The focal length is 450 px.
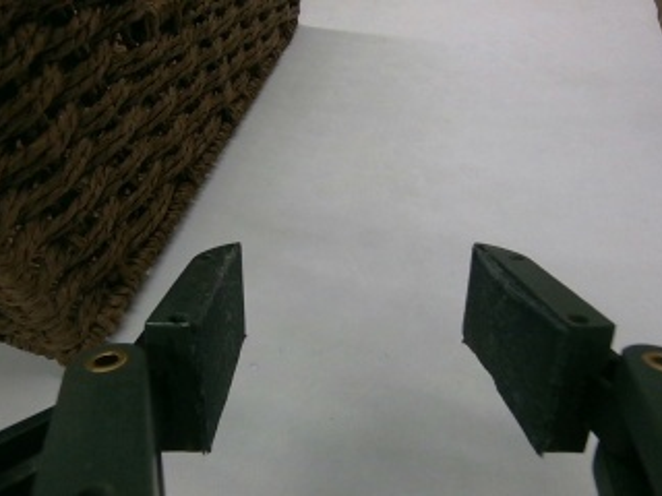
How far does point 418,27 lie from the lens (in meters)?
0.289

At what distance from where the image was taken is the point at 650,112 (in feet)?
0.747

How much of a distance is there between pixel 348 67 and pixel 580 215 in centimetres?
14.7

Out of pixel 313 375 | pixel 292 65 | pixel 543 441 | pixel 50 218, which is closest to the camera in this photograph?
pixel 543 441

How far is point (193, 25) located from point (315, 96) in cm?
8.6

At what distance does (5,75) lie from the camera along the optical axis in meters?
0.090

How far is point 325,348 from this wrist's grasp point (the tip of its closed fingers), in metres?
0.039

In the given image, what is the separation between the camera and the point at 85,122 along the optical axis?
0.387 ft

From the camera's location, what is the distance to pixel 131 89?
0.438 ft

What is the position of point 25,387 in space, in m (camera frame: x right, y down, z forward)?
(-0.094, 0.043, 0.134)

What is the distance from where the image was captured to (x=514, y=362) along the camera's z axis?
8.2 cm

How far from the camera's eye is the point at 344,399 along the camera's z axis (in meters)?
0.133

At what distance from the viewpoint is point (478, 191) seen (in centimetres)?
19.0

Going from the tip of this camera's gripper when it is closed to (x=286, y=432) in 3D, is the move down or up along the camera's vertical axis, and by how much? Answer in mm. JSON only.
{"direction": "down", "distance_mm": 44}

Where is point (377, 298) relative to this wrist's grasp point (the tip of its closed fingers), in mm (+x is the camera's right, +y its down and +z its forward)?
(11, 9, 43)

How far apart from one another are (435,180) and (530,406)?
0.428 ft

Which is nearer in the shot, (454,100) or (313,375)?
(313,375)

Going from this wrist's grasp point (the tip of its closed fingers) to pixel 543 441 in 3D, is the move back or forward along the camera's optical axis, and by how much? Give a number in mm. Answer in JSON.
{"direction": "back", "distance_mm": 38}

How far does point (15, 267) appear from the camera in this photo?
10.2 cm

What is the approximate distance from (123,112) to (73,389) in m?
0.100

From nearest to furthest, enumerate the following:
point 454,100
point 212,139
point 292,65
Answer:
point 212,139
point 454,100
point 292,65

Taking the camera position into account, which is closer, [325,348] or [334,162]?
[325,348]

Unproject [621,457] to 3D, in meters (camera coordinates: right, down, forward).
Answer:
(0.041, 0.030, 0.064)

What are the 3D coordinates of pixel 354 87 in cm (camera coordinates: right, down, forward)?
(1.3, -8.6, 24.2)

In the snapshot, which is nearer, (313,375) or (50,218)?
(50,218)

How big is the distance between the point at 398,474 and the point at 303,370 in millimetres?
39

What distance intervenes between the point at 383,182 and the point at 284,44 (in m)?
0.125
